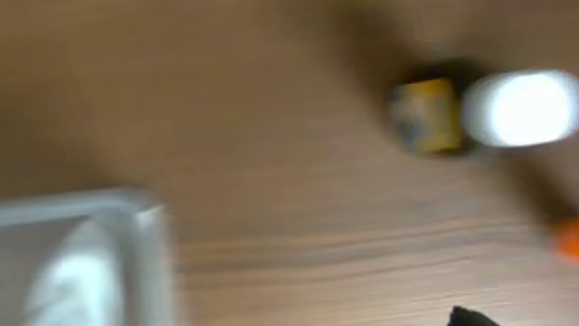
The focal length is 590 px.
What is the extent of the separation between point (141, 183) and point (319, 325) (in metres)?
0.135

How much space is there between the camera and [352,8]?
0.354 metres

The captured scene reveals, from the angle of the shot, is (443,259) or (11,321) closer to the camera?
(11,321)

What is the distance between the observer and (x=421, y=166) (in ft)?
1.211

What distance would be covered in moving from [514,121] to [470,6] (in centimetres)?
13.3

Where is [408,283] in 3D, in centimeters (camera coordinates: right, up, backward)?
(6.8, -7.1, -37.4)

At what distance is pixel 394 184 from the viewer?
1.204 feet

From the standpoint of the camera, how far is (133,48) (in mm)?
332

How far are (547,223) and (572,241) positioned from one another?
0.017 meters

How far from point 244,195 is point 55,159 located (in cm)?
11.3

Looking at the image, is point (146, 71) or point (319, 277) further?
point (319, 277)

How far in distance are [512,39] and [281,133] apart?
0.147 metres

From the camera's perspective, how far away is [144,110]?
336 millimetres

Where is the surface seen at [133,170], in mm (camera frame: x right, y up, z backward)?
(-91, -4, -337)

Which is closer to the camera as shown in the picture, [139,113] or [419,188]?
[139,113]

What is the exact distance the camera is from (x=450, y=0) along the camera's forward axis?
0.365 metres

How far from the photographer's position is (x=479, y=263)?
381 millimetres

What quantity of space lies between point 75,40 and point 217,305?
17.7 centimetres

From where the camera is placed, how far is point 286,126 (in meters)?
0.352

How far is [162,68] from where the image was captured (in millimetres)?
336

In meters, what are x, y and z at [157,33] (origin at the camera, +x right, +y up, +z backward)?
(-0.077, 0.075, -0.334)
